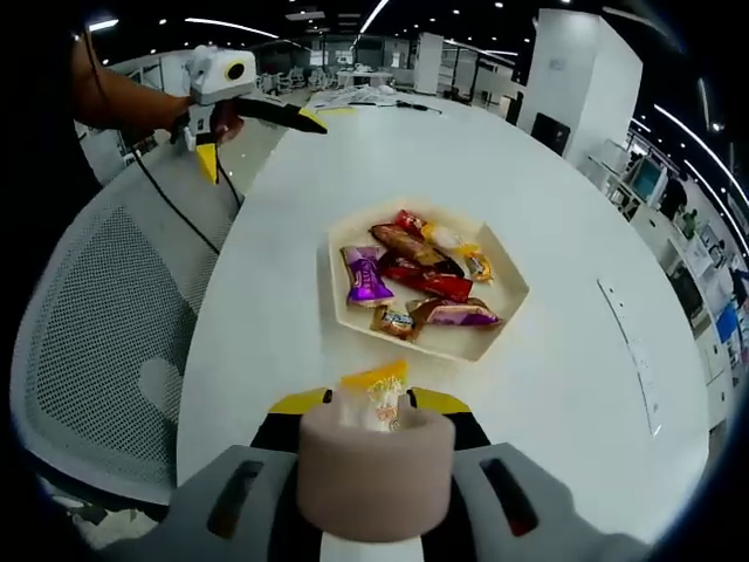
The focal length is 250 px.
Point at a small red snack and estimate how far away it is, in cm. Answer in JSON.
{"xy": [396, 268], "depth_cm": 24.4}
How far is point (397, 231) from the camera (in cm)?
27.8
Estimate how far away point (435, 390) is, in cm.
18.9
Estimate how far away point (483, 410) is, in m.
0.177
